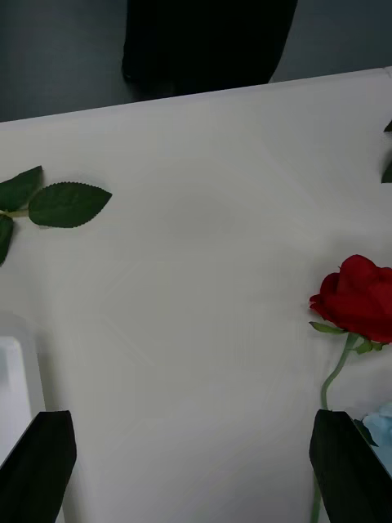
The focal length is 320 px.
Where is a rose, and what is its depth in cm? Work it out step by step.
Location: (359, 298)
Endpoints: (346, 330), (374, 264)
Span in the image = √((374 − 346)² + (330 − 264)²) = 72 px
Physical span ≈ 6.1 cm
Distance from the camera = focal length × physical span / span in the image = 320 × 6.1 / 72 = 27.1 cm
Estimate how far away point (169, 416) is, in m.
0.28
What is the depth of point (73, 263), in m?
0.30
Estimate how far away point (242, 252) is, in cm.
31.9
